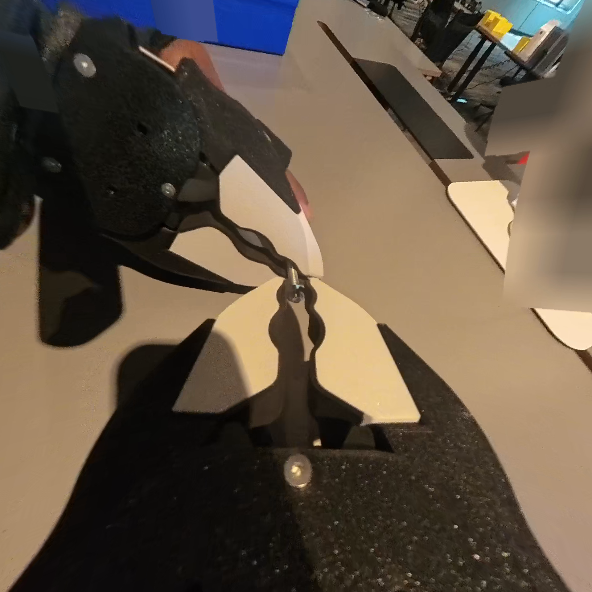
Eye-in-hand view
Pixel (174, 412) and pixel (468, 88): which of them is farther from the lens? pixel (468, 88)
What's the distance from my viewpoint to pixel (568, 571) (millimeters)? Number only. 151
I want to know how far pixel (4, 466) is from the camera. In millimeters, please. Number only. 110
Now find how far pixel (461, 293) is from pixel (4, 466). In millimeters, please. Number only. 323
